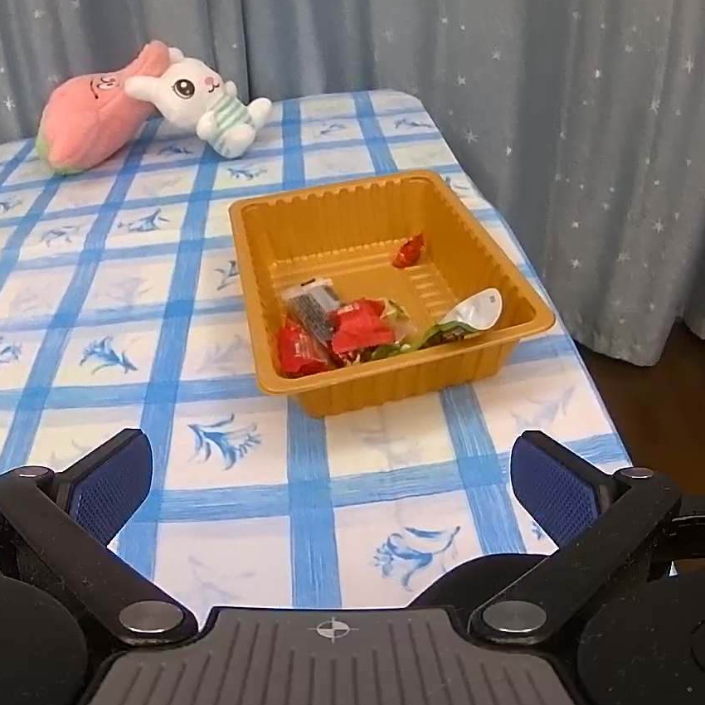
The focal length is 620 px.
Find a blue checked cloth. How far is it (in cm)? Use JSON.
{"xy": [69, 313], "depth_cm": 57.4}
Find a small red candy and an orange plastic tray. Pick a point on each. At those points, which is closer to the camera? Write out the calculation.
Small red candy: at (409, 251), depth ~ 58.9 cm
Orange plastic tray: at (533, 309), depth ~ 43.3 cm
Comparison: 43.3 < 58.9
Closer: orange plastic tray
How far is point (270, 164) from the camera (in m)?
0.800
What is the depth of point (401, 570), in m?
0.344
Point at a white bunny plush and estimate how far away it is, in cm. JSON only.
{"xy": [206, 102], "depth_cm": 77.4}
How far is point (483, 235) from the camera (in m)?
0.516
